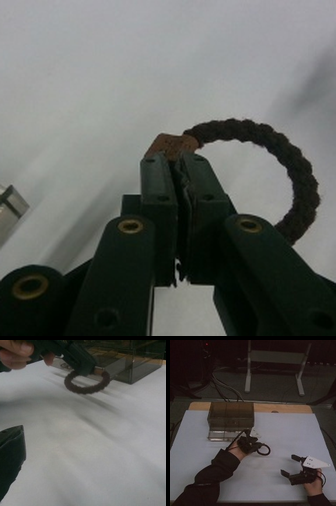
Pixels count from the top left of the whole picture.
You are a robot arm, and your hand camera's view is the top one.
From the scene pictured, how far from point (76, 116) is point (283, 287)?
18.8 centimetres

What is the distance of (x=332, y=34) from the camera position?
0.28 meters

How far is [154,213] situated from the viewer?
77 mm

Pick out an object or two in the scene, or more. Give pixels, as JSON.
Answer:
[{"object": "dark braided ring", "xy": [295, 174]}]

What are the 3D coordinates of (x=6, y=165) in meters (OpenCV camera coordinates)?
(-0.106, -0.001, 0.190)

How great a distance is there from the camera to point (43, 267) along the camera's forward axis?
2.33 inches

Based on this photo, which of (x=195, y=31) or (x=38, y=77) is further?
(x=195, y=31)

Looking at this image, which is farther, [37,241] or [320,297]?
[37,241]

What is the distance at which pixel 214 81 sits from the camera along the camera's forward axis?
9.40 inches

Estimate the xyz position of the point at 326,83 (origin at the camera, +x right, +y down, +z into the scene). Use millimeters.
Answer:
(124, -67, 249)

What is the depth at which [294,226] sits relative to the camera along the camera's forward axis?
0.09 m

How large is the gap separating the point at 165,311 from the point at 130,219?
0.362ft

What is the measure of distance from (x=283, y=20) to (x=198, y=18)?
7.7 centimetres

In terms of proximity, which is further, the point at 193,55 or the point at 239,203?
the point at 193,55

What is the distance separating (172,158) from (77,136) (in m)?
0.12

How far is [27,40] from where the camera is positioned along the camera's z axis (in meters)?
0.24

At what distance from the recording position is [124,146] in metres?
0.20

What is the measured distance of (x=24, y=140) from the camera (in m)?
0.20
